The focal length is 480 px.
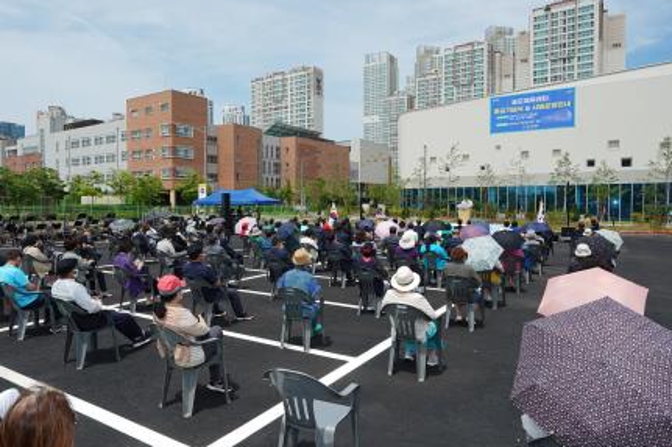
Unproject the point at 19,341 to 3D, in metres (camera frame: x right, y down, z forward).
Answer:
(-5.15, 1.93, 7.44)

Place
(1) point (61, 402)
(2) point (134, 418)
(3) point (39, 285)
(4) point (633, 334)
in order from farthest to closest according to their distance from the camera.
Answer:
(3) point (39, 285) → (2) point (134, 418) → (4) point (633, 334) → (1) point (61, 402)

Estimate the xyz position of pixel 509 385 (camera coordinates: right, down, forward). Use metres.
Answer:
(2.05, 1.94, 6.06)

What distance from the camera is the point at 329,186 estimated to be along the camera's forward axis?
7607 cm

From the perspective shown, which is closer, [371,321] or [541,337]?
[541,337]

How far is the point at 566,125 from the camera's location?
58.3 metres

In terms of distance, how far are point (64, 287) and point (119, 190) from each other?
62736 millimetres

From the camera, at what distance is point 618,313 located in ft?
9.63

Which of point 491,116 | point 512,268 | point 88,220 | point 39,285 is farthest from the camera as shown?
point 491,116

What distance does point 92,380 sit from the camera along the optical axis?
5923mm

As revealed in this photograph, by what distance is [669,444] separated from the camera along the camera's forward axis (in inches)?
96.3

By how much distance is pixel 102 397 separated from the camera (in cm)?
540

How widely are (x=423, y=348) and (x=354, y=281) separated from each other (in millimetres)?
6833

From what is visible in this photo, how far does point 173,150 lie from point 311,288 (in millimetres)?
66706

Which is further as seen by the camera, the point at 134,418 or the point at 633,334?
the point at 134,418

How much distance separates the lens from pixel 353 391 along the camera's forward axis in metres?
3.83

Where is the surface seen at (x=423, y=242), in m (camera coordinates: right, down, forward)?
(2.29, 0.50, 13.25)

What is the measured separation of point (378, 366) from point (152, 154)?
70.9 metres

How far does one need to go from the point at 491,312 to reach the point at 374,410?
5406 mm

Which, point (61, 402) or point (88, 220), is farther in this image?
point (88, 220)

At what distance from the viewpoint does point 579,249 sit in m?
7.52

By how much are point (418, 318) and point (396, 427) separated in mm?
1487

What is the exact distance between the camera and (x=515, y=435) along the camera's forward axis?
481cm
